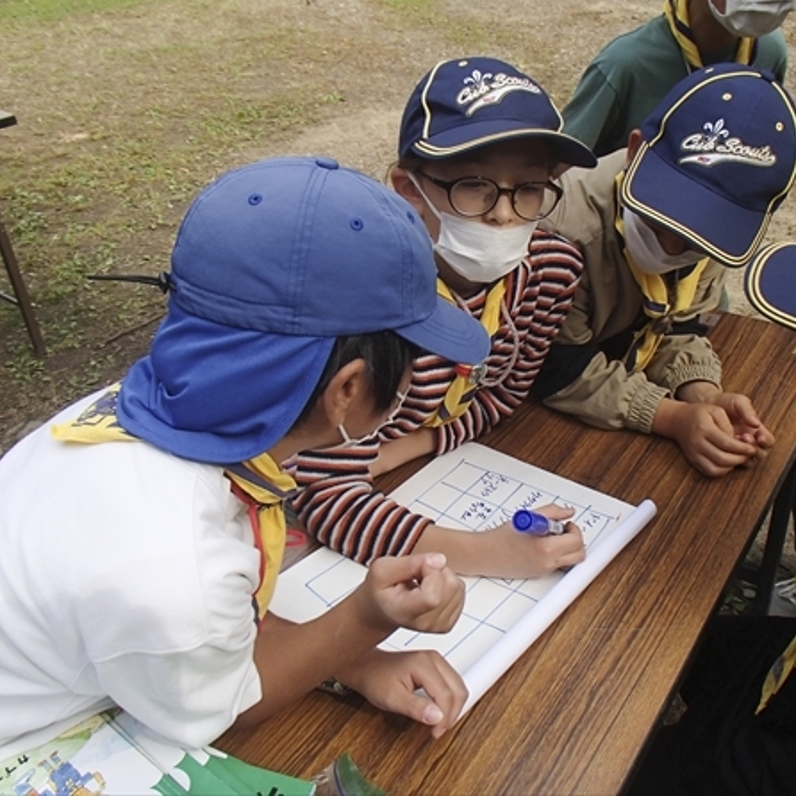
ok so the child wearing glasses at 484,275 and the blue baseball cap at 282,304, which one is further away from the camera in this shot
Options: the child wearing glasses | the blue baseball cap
the child wearing glasses
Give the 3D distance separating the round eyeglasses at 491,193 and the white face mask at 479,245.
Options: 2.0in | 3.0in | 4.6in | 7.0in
2.0in
